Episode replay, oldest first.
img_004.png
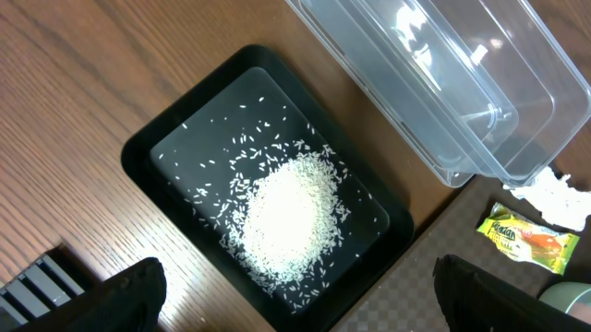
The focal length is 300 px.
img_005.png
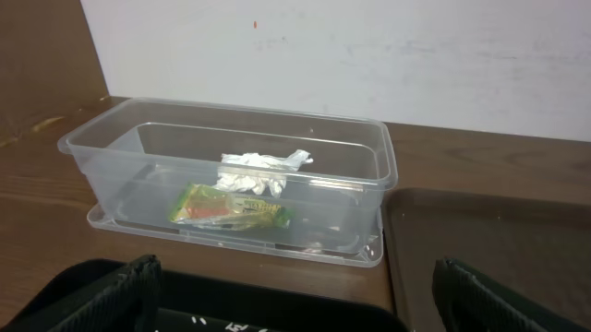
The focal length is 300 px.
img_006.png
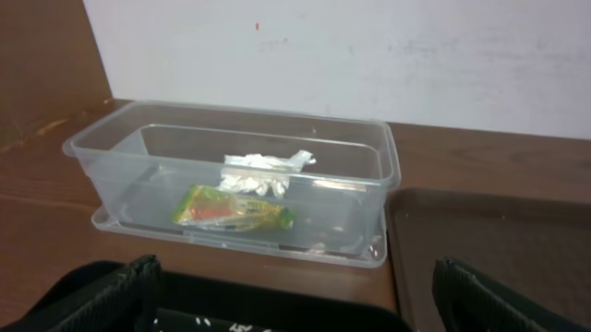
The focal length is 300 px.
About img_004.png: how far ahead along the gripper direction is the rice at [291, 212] 213 millimeters
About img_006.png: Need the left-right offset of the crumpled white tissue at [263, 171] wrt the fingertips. left by 29 millimeters
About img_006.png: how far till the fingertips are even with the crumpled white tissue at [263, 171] 160 millimeters
